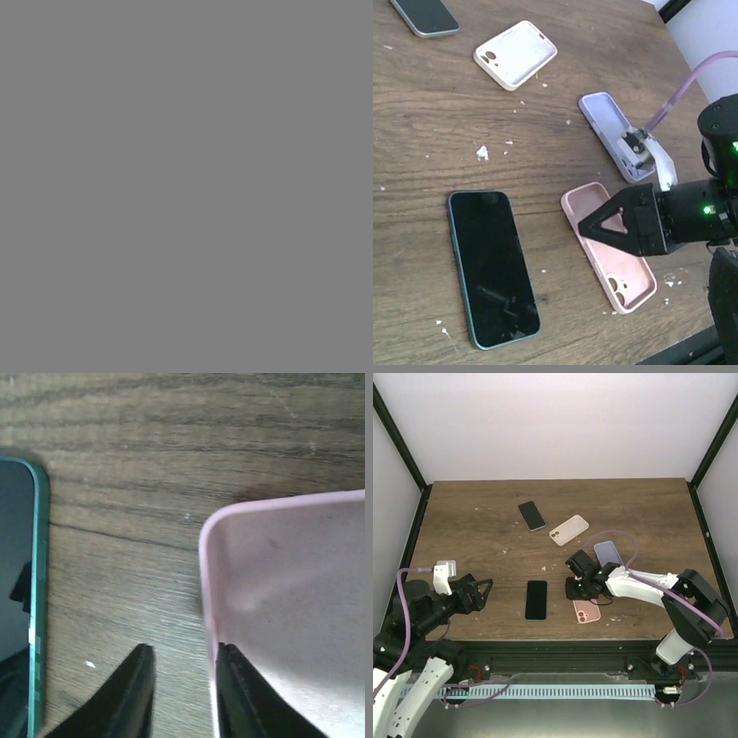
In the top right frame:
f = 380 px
Question: Question for the scene: gripper goes 7 cm ahead in its facing direction — is the phone at [529, 327] still beyond it? Yes or no?
Answer: Yes.

Question: With depth held fixed, what translation aligns the gripper with the phone at [529, 327] (centimetres)? A rough figure will do.
Answer: 0 to the left, 24 down

